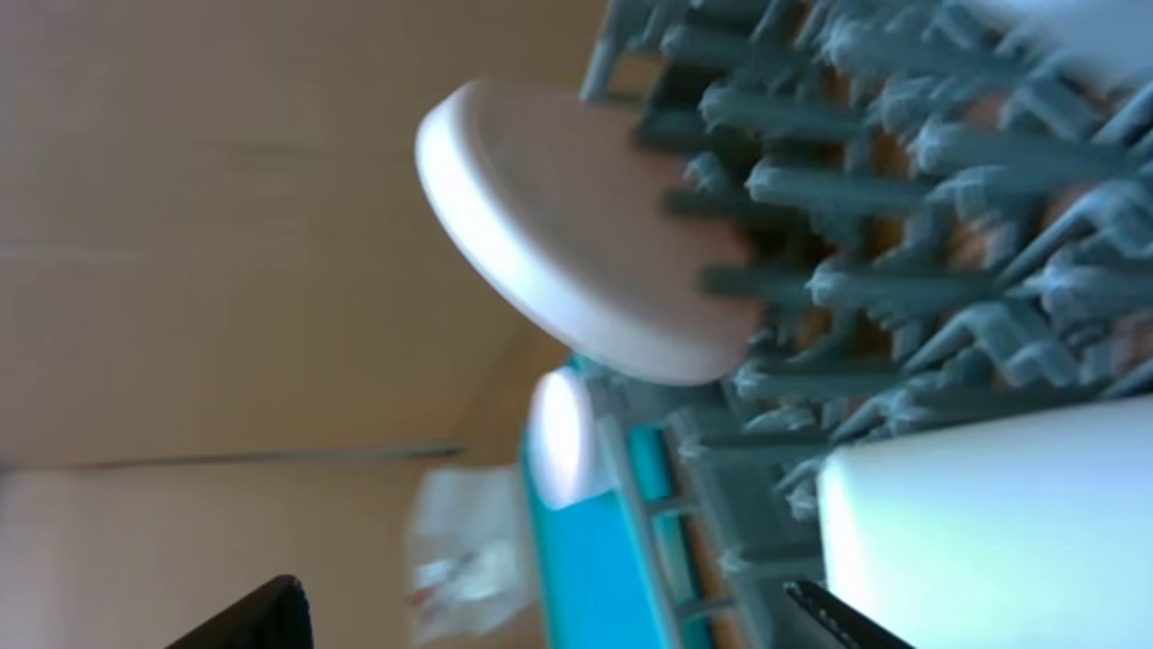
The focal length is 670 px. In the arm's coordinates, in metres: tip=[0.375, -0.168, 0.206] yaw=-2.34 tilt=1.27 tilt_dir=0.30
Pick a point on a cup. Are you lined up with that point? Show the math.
Cup: pixel (1021, 559)
Spot straight below the gripper: (1135, 550)
Offset right in the image ≈ -0.016 m
Offset up in the image ≈ -0.005 m
Image right, in the arm's axes = (cos(yaw), sin(yaw)) = (cos(-2.34), sin(-2.34)) = (-0.696, -0.718)
Image up, in the arm's axes = (-sin(yaw), cos(yaw)) = (0.718, -0.696)
Move = offset right × image right + offset up × image up = -0.016 × (-0.696, -0.718) + (-0.005) × (0.718, -0.696) = (0.008, 0.015) m
New position = tip + move = (0.375, -0.168) + (0.008, 0.015) = (0.383, -0.153) m
Length of the move = √(0.008² + 0.015²) = 0.017 m
Lined up (within 0.02 m)? 0.017 < 0.02, so yes
